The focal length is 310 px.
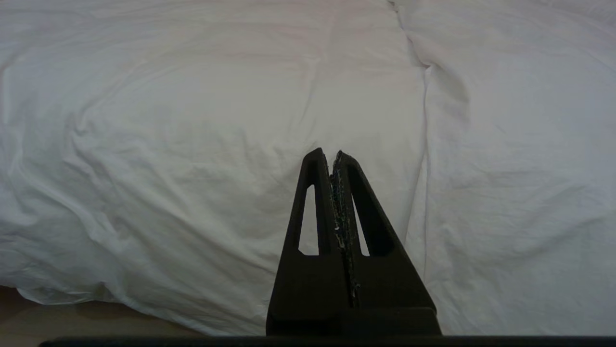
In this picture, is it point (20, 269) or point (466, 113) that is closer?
point (466, 113)

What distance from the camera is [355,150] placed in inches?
16.09

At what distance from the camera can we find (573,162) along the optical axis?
1.123 ft

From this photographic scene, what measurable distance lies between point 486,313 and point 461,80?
11.85 inches

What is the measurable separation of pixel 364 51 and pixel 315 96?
0.742ft

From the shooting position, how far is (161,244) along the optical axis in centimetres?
44.9

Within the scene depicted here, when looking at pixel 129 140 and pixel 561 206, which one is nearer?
pixel 561 206

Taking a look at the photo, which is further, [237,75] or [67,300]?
[67,300]

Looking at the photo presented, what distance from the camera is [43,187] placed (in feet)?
1.457

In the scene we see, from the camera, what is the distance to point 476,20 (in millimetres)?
637

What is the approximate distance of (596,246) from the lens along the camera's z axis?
32.5cm

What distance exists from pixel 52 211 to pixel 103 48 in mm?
319

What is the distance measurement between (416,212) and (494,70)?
231mm

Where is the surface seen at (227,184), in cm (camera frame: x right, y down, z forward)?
(-11.4, 1.5, 42.7)

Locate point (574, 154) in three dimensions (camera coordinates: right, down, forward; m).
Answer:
(0.297, -0.022, 0.345)

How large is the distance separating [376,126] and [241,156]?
0.189 m

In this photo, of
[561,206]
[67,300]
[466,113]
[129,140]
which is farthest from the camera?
[67,300]

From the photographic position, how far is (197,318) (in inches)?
21.24

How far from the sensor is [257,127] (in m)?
0.435

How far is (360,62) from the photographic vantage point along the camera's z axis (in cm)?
56.8

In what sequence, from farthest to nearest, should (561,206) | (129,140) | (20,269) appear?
(20,269) > (129,140) > (561,206)

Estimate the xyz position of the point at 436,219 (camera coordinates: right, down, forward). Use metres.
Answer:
(0.153, 0.055, 0.377)

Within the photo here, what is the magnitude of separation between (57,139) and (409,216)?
50.1 centimetres
